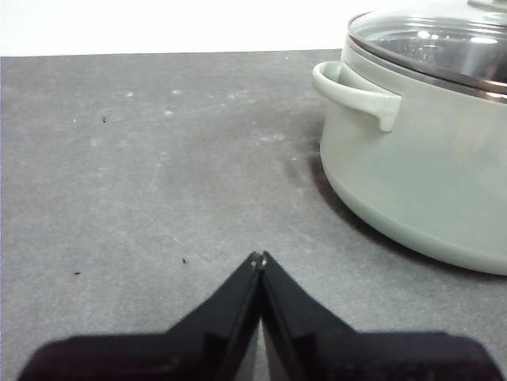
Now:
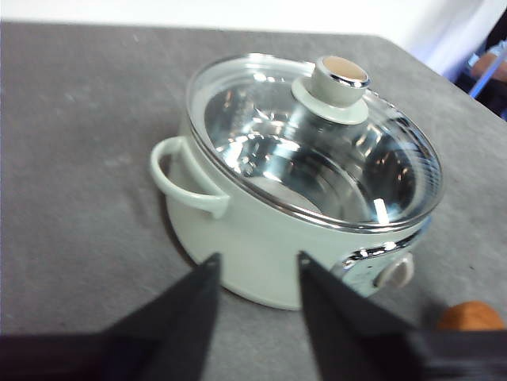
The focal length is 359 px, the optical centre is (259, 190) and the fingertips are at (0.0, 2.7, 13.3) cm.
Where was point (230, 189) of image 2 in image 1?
[402, 87]
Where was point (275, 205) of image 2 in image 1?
[467, 90]
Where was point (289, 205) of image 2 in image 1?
[487, 83]
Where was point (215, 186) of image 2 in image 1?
[384, 89]
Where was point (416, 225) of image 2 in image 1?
out of view
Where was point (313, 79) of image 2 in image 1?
out of view
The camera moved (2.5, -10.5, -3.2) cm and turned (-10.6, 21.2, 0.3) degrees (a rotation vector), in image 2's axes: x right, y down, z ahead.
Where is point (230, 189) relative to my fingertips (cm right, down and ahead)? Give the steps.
Same point in image 1: (402, 87)
Lens distortion: small
With the camera's turn undone = (402, 87) rotated by (10.6, -21.2, -0.3) degrees = (266, 20)
Shift in y = 20 − 189 = -169 px
Pixels from centre = 20 − 190 = -170 px
Depth = (focal length × move down − pixels from centre × move ahead) ÷ shift = (359 × (-10.5) − (-170) × (-3.2)) ÷ (-169) = (-3769.5 − 544) ÷ (-169) = -4313.5 ÷ (-169) = 25.5 cm
Right of the camera = (x − centre x) × depth ÷ focal length = (230 − 259) × 25.5 ÷ 359 = -2.1 cm
Down from the camera = (y − centre y) × depth ÷ focal length = (189 − 190) × 25.5 ÷ 359 = -0.1 cm
From the fingertips = (right, down, depth) − fingertips = (-2.1, -0.1, 25.5) − (0.0, 2.7, 13.3) = (-2.1, -2.8, 12.2) cm
Between the fingers? no
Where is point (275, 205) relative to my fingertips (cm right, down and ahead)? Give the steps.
Same point in image 1: (467, 90)
Lens distortion: small
With the camera's turn undone = (467, 90) rotated by (10.6, -21.2, -0.3) degrees = (322, 31)
Shift in y = 31 − 205 = -174 px
Pixels from centre = 31 − 190 = -159 px
Depth = (focal length × move down − pixels from centre × move ahead) ÷ shift = (359 × (-10.5) − (-159) × (-3.2)) ÷ (-174) = (-3769.5 − 508.8) ÷ (-174) = -4278.3 ÷ (-174) = 24.6 cm
Right of the camera = (x − centre x) × depth ÷ focal length = (275 − 259) × 24.6 ÷ 359 = 1.1 cm
Down from the camera = (y − centre y) × depth ÷ focal length = (205 − 190) × 24.6 ÷ 359 = 1.0 cm
From the fingertips = (right, down, depth) − fingertips = (1.1, 1.0, 24.6) − (0.0, 2.7, 13.3) = (1.1, -1.7, 11.3) cm
Between the fingers? no
